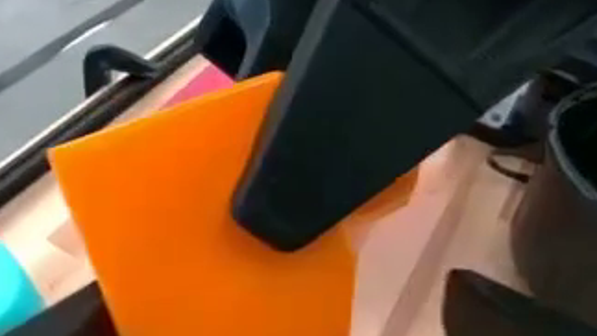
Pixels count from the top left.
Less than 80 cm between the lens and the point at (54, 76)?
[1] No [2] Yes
[1]
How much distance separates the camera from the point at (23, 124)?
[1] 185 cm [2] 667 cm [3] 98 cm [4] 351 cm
[1]
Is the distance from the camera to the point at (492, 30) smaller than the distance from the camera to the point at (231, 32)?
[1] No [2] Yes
[2]
